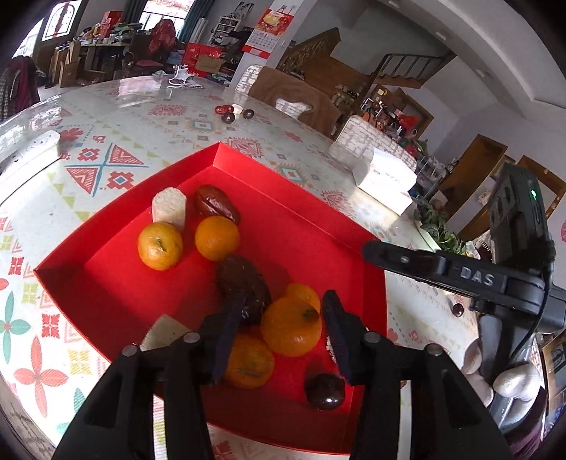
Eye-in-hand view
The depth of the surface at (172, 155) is 237 mm.
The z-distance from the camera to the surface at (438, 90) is 2832 mm.
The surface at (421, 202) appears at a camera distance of 520 mm.
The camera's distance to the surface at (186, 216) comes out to 183 mm.
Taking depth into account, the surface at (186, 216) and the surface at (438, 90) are 5253 mm apart.
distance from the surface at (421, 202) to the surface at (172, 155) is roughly 604 mm
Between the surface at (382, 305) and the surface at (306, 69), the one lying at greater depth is the surface at (306, 69).
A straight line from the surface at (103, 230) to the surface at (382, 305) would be 239 mm long.
